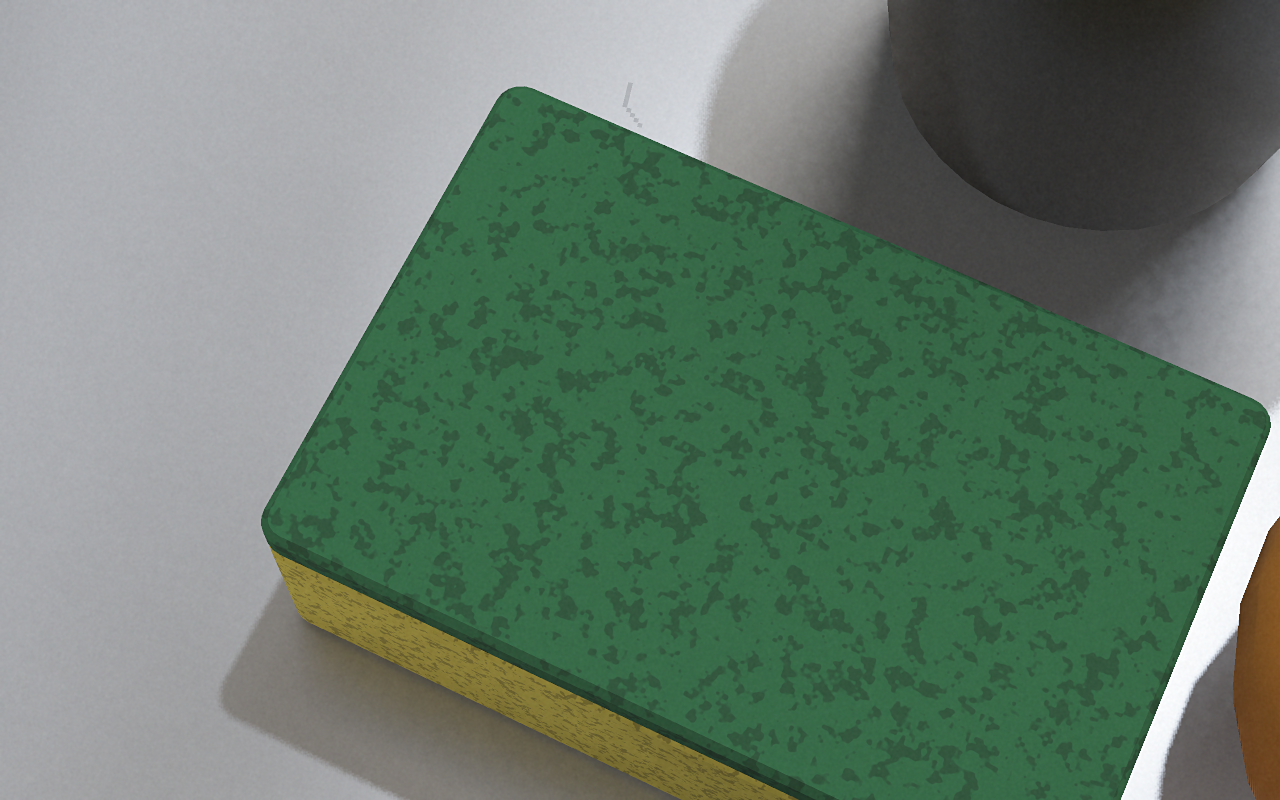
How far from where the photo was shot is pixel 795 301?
30.6 cm

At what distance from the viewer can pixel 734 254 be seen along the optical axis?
308mm

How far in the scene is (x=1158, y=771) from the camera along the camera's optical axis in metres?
0.322

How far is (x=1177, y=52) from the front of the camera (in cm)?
28.3

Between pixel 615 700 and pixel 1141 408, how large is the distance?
77mm

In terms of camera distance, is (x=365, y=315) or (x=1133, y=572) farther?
(x=365, y=315)

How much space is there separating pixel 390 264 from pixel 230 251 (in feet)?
0.078

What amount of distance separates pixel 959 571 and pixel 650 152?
7.0 cm

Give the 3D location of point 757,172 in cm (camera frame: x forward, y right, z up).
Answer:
(35.5, 1.8, 3.4)

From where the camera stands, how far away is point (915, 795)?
0.927 feet

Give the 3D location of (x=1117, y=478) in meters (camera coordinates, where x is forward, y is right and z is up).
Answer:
(0.298, 0.060, -0.010)

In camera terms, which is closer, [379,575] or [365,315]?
[379,575]

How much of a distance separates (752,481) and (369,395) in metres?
0.050

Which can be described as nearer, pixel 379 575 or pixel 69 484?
pixel 379 575

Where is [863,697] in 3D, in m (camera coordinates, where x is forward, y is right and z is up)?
(0.287, 0.027, -0.036)

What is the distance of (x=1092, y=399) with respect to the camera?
0.301 metres

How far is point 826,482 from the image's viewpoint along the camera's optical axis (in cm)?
29.7

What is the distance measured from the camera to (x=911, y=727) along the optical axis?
0.285 meters

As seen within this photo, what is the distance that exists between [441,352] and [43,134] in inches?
3.56

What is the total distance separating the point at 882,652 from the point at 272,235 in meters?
0.118

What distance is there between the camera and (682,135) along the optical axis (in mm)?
357
